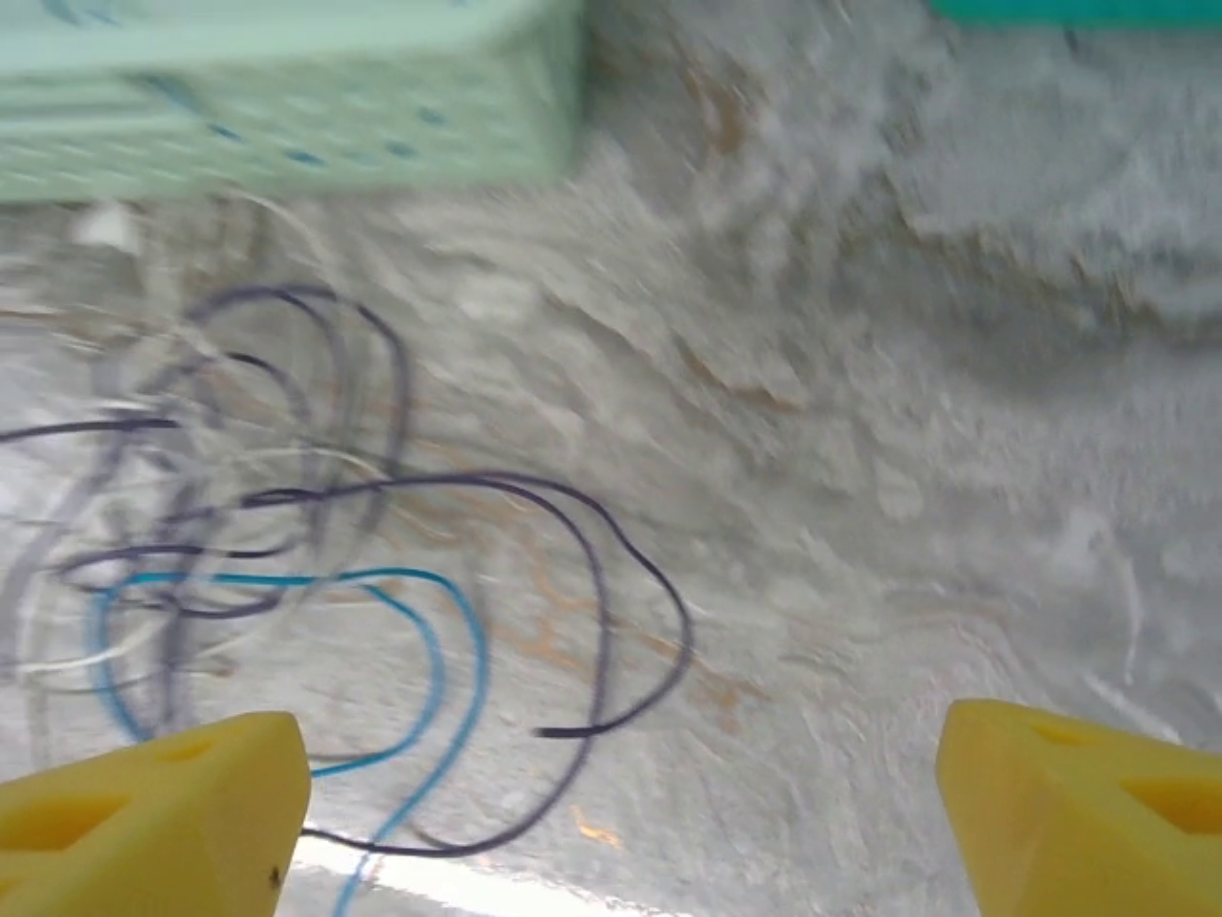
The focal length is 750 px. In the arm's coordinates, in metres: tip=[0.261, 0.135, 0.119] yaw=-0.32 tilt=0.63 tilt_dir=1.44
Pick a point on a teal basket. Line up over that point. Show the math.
Teal basket: at (134, 100)
Going straight down, the gripper lands at: (673, 662)
Gap right in the picture ≈ -0.115 m
Gap up in the picture ≈ 0.130 m
Picture right, in the arm's axes = (cos(yaw), sin(yaw)) = (cos(-0.32), sin(-0.32)) = (0.949, -0.315)
Picture up, in the arm's axes = (-sin(yaw), cos(yaw)) = (0.315, 0.949)
Move = gap right * picture right + gap up * picture up = -0.115 * (0.949, -0.315) + 0.130 * (0.315, 0.949) = (-0.068, 0.160) m
Target = tip + move = (0.261, 0.135) + (-0.068, 0.160) = (0.193, 0.295) m
Distance to move = sqrt((-0.068)^2 + 0.160^2) = 0.174 m
Lined up already (within 0.02 m)? 0.174 >= 0.02, so no
